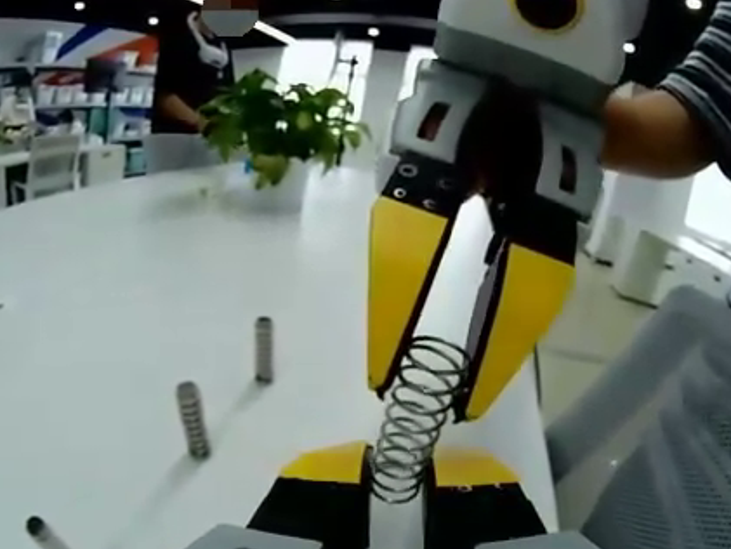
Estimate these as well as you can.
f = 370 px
### Work out how far the ribbed pin at (191, 419) is from the camera's viewpoint. Give it in cm.
around 18.8 centimetres

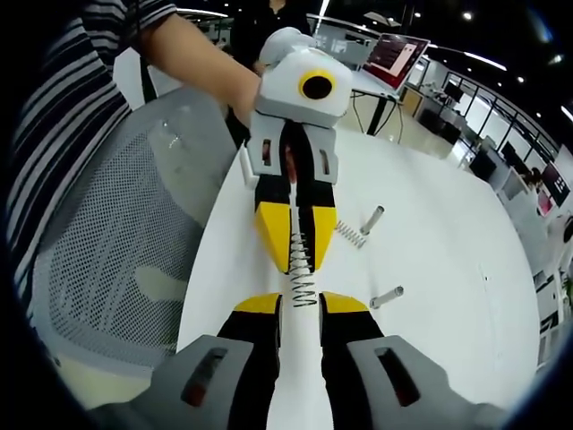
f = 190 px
### Work out how far the point at (423, 303) is from the camera's viewpoint. Give it in cm.
around 21.6 centimetres

